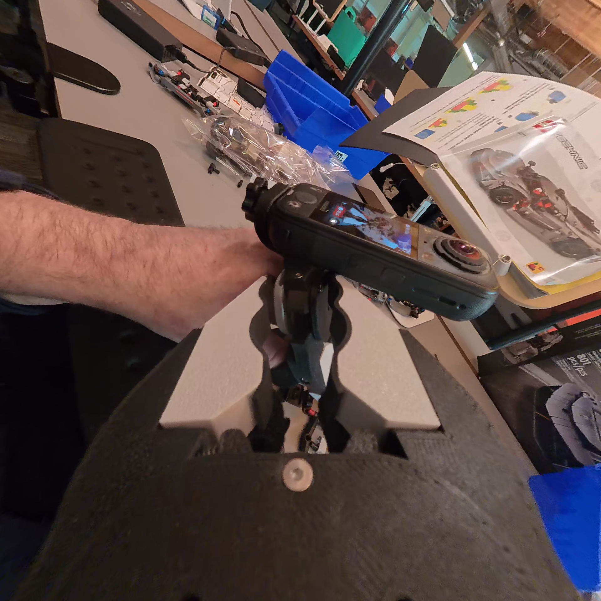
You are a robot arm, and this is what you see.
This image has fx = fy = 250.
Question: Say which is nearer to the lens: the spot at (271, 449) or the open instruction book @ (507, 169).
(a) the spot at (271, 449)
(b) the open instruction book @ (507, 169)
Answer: a

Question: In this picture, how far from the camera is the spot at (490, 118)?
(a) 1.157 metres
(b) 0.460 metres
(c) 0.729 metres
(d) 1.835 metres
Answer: b

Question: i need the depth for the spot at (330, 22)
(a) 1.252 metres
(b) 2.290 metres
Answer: b

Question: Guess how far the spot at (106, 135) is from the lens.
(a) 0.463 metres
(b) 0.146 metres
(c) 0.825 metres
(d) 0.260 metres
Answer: d

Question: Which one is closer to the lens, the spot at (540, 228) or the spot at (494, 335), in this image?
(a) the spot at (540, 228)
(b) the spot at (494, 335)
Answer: a

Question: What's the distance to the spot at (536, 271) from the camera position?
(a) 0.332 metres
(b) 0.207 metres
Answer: a

